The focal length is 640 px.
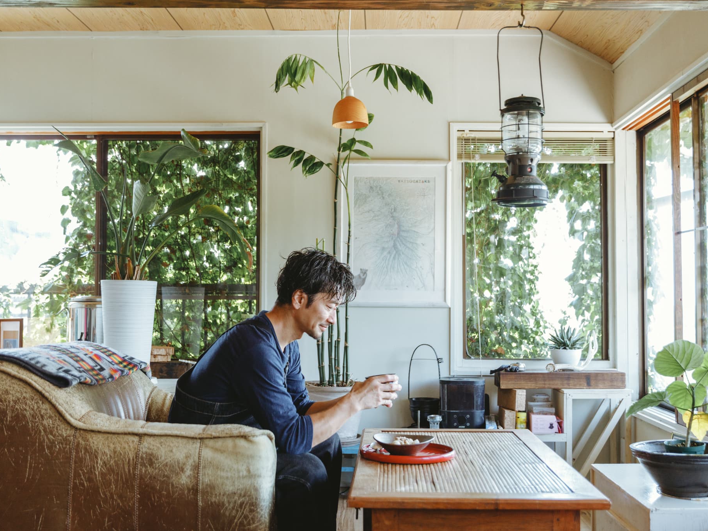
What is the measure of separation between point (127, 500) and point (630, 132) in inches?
137

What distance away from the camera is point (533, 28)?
3.78 metres

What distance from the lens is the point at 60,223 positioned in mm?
4053

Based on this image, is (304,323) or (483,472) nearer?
(483,472)

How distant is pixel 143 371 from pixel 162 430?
79 centimetres

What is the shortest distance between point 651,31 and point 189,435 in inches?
121

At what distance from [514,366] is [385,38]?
83.2 inches

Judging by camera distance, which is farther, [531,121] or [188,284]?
[188,284]

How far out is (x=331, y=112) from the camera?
389 cm

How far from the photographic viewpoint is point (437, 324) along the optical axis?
12.6 ft

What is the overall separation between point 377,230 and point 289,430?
2.13 m

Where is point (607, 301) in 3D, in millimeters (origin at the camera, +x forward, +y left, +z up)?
(3870, -1535, -220)

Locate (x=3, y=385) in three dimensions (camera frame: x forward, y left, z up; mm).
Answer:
(1626, 888, -304)

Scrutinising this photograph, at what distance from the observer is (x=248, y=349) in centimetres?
191

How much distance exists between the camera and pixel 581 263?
3920mm

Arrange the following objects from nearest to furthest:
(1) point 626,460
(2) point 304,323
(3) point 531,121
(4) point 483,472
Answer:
(4) point 483,472
(2) point 304,323
(3) point 531,121
(1) point 626,460

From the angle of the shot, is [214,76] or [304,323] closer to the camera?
[304,323]

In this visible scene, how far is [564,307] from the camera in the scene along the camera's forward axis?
3.91m

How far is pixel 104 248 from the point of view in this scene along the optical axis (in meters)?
4.01

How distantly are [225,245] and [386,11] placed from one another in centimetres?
169

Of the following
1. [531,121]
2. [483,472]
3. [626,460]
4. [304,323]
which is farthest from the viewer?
[626,460]

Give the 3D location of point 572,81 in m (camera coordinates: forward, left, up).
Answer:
(3.88, -1.33, 1.12)

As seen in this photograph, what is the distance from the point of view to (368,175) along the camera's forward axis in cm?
386
